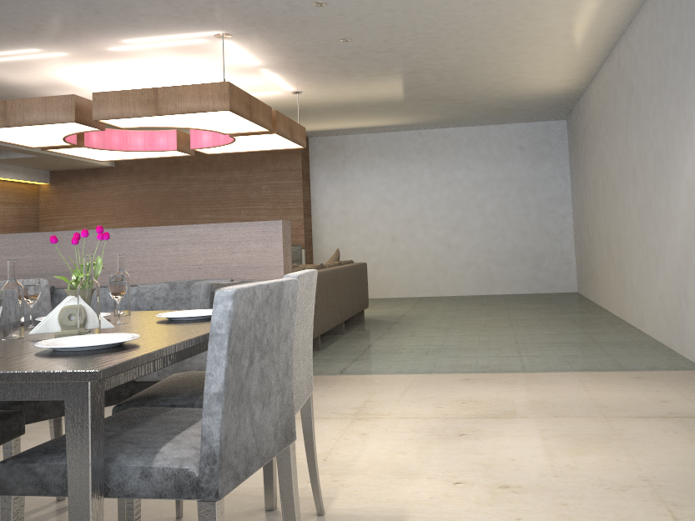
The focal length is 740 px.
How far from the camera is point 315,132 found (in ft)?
35.6

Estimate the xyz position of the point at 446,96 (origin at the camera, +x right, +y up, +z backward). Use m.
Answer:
(1.16, 1.91, -8.44)

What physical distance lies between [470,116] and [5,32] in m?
6.21

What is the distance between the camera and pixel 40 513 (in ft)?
8.26

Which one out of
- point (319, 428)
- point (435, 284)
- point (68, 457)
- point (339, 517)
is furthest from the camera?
point (435, 284)

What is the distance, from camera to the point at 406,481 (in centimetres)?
265

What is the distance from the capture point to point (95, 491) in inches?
53.3

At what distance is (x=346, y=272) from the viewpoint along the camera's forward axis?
694 cm

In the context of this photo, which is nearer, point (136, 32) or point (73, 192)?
point (136, 32)

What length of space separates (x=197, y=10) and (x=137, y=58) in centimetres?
145

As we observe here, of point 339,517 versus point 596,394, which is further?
point 596,394

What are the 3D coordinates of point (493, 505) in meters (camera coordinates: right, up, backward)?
(0.46, -0.76, -2.38)

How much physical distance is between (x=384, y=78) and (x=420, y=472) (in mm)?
5329

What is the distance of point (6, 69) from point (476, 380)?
490 cm

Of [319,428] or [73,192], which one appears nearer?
[319,428]

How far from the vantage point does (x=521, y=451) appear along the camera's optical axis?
2940 mm

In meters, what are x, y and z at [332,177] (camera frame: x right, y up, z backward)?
(-0.23, 1.28, -11.25)

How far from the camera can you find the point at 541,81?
781cm

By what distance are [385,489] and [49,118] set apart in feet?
15.0

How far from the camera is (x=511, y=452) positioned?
2936 millimetres

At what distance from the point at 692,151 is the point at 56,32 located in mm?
4480

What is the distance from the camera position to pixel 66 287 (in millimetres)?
5033

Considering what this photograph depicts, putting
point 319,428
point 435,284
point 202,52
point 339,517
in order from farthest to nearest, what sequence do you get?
point 435,284
point 202,52
point 319,428
point 339,517
